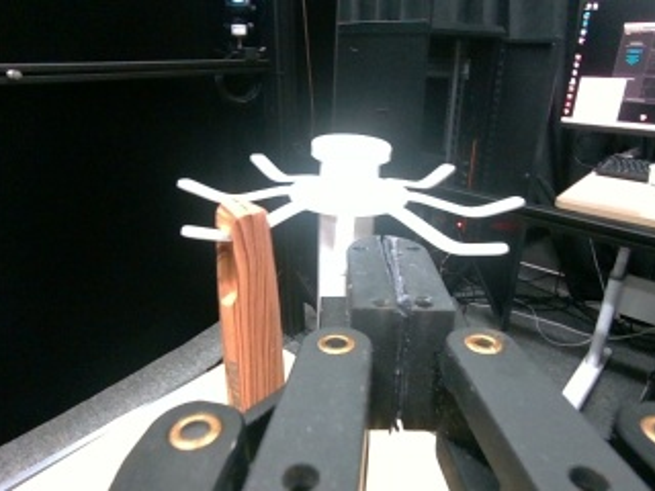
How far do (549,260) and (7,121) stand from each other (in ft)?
6.947

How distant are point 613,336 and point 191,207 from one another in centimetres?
163.0

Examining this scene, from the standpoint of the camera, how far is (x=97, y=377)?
139.3 centimetres

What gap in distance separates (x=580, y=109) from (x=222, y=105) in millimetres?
1138

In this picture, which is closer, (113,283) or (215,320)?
(113,283)

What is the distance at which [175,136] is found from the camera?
135.4 cm

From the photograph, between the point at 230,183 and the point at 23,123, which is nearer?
the point at 23,123

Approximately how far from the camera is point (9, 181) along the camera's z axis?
106.6cm

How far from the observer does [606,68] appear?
50.55 inches

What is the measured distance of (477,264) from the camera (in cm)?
203.8

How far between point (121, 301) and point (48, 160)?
471mm

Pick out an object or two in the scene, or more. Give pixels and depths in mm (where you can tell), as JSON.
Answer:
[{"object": "hooks", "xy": [351, 185], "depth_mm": 143}, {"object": "wooden handle", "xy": [248, 297]}]

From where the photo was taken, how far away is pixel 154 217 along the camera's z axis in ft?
4.542

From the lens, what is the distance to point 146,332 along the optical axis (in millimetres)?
1485

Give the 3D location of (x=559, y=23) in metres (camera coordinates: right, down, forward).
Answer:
(0.911, -0.871, 1.697)

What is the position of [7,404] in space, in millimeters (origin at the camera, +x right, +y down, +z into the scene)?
(-854, 424, 1211)

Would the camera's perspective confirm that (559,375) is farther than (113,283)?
Yes

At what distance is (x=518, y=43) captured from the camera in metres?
1.589
